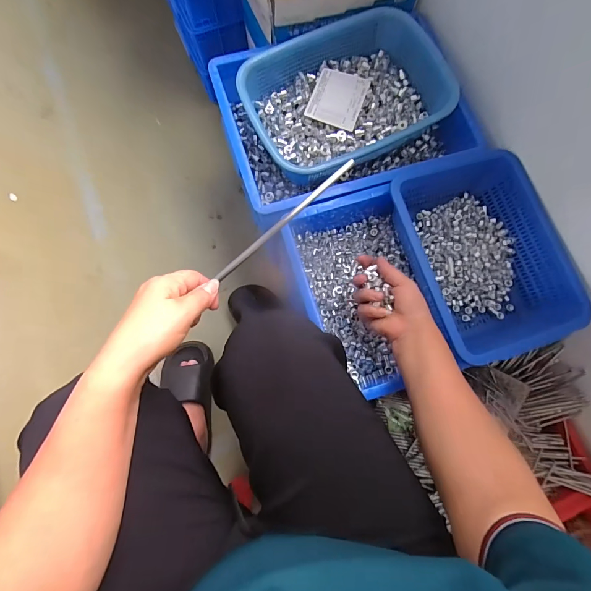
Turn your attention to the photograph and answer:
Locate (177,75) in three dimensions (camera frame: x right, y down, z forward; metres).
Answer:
(-0.323, -0.604, 0.948)

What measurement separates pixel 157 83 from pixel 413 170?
0.784 metres

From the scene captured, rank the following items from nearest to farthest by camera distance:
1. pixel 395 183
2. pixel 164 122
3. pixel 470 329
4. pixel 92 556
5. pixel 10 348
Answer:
1. pixel 92 556
2. pixel 395 183
3. pixel 470 329
4. pixel 10 348
5. pixel 164 122

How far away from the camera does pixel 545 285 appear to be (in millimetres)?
570

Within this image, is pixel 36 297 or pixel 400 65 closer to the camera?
pixel 400 65

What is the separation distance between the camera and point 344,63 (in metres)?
0.655

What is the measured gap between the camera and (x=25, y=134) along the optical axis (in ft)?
2.994

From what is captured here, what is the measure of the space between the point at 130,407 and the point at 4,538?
4.36 inches

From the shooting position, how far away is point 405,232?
0.526 m

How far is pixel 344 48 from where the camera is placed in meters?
0.655

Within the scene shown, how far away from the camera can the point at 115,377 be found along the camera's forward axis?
283 mm

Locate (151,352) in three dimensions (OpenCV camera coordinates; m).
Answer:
(-0.123, 0.048, 0.298)

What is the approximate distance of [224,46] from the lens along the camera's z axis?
79.4cm

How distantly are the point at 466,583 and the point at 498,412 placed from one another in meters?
0.548

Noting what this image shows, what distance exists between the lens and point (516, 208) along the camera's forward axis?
589mm

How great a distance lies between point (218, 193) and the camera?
0.897 meters

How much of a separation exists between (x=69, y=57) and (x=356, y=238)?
0.917 meters

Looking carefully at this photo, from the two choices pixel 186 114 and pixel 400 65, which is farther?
pixel 186 114

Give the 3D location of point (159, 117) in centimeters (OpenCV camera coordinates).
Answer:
(-36.7, -48.0, 93.4)

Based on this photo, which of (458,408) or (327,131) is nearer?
(458,408)

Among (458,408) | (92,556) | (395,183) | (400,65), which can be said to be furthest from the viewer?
(400,65)

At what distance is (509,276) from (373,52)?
0.493m

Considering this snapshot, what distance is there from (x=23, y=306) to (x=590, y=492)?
1.261m
